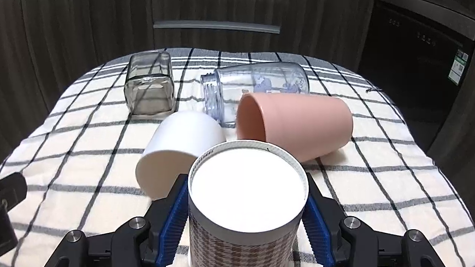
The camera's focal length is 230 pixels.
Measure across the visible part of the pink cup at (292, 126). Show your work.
True span ≈ 11.9 cm
Edges: (236, 124), (352, 130)
Span in the image = √((352 − 236)² + (130 − 124)²) = 116 px
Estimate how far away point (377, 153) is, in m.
0.244
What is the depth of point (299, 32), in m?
0.942
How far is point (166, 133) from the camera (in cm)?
15.7
